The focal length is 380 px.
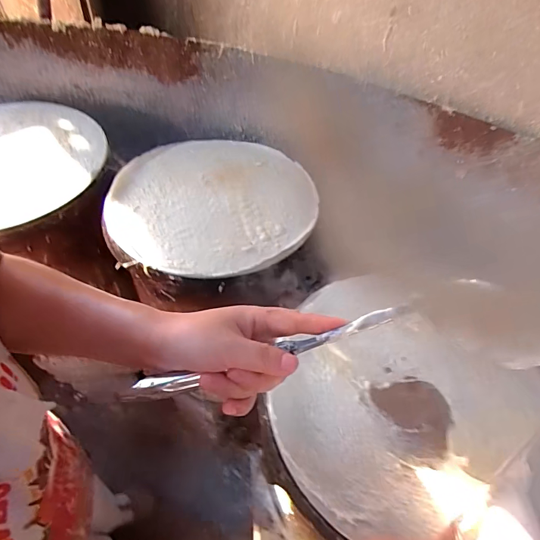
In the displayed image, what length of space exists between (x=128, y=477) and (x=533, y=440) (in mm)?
1180

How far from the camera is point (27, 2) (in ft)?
4.183

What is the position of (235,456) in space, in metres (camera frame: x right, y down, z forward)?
(-0.112, 0.600, 1.234)

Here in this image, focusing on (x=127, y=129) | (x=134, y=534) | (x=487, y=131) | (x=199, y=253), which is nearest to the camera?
(x=199, y=253)

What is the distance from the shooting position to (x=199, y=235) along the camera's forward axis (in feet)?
2.055

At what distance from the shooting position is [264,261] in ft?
1.973

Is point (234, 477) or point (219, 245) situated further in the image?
point (234, 477)

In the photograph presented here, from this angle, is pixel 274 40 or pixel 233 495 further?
pixel 233 495

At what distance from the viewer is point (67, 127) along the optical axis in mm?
773

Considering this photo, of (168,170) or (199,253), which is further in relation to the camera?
(168,170)

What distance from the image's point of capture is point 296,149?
0.895 metres

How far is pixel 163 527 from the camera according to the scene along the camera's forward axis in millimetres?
1141

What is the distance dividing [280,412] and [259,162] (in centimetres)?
48.2

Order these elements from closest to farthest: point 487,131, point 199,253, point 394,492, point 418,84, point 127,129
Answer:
point 394,492, point 199,253, point 487,131, point 418,84, point 127,129

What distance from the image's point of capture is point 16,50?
0.839 m

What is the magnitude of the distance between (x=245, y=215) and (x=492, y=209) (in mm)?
483

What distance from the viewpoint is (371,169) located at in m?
0.865

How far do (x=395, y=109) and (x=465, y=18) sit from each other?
0.563 ft

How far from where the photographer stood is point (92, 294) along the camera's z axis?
1.110 feet

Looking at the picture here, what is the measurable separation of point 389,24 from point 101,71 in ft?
2.038

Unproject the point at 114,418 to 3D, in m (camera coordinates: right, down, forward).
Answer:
(-0.526, 0.504, 1.303)

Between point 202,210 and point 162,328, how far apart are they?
38.5 centimetres

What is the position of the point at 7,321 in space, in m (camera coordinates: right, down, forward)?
(-0.228, 0.045, 0.333)
